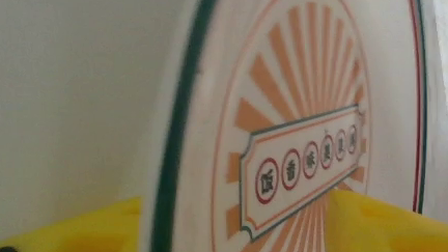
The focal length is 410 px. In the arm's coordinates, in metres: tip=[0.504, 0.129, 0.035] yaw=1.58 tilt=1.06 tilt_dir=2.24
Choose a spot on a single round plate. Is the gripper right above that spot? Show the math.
Single round plate: pixel (307, 127)
Where the gripper would land: (225, 203)
Error right in the picture ~ 0.041 m
Error up in the picture ~ 0.017 m
Picture right, in the arm's axes = (cos(yaw), sin(yaw)) = (cos(1.58), sin(1.58)) = (-0.009, 1.000)
Picture up, in the arm's axes = (-sin(yaw), cos(yaw)) = (-1.000, -0.009)
Move = error right * picture right + error up * picture up = 0.041 * (-0.009, 1.000) + 0.017 * (-1.000, -0.009) = (-0.017, 0.041) m
Target = tip + move = (0.504, 0.129) + (-0.017, 0.041) = (0.487, 0.170) m
Distance to move = sqrt((-0.017)**2 + 0.041**2) = 0.044 m
Lined up (within 0.02 m)? 0.044 >= 0.02, so no
